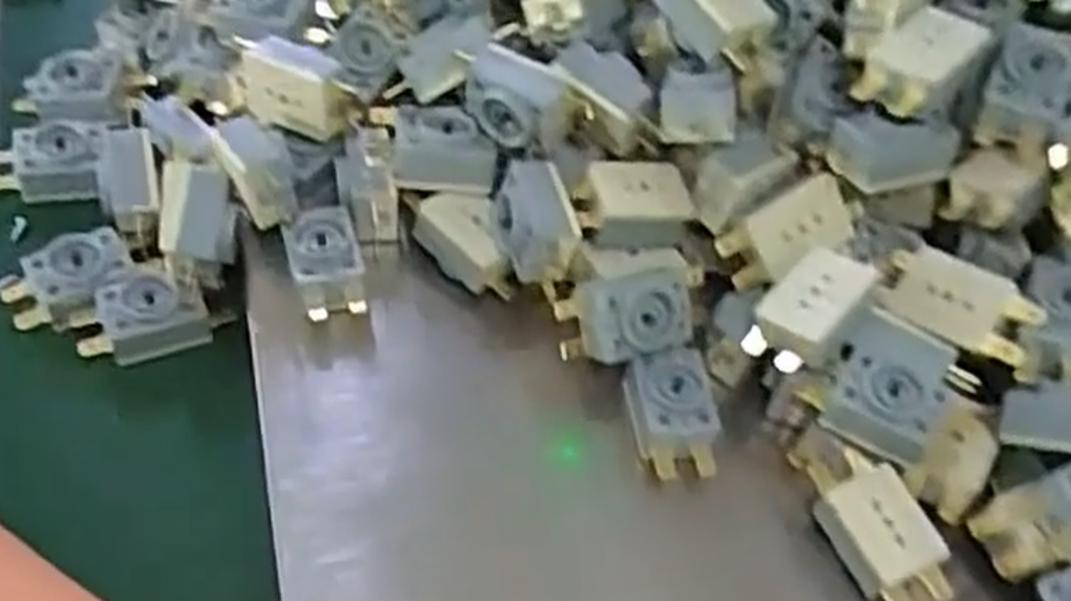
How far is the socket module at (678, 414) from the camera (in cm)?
38.3
